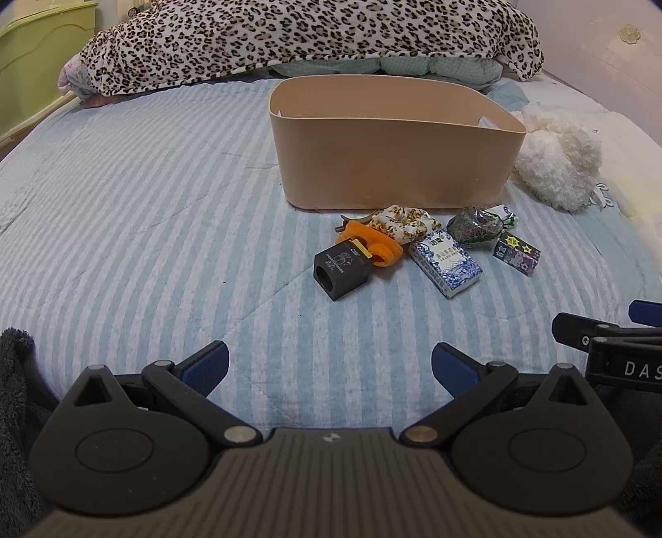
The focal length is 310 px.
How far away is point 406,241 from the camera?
0.273 metres

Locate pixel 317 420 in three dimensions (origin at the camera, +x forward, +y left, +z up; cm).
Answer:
(20.2, 1.0, -10.8)

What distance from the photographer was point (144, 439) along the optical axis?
5.0 cm

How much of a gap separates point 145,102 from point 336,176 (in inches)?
27.92

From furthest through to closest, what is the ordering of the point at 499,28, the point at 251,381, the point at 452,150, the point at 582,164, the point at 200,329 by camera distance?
the point at 499,28, the point at 582,164, the point at 452,150, the point at 200,329, the point at 251,381

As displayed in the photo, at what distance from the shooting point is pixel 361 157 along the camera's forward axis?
0.282 m

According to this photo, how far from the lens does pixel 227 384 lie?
215mm

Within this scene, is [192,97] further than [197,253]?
Yes

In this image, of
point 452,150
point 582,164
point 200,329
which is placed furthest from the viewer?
point 582,164

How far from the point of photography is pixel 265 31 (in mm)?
599

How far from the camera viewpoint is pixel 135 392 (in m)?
0.078

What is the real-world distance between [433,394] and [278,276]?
16.8 cm

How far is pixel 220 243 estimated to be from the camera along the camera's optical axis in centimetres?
30.3

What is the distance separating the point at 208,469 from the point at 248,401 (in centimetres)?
17.5

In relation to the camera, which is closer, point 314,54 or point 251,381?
point 251,381

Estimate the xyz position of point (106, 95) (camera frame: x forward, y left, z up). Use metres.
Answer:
(0.635, 0.685, 0.526)

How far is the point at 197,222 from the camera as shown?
32.2 centimetres

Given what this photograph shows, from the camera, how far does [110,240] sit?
299mm

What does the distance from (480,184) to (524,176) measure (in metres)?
0.127

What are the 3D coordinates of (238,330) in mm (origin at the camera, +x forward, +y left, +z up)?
(244, 78, -50)

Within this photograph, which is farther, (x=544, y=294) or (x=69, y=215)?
(x=69, y=215)

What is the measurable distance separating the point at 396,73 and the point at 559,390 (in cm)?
93.3

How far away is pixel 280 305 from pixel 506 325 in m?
0.211
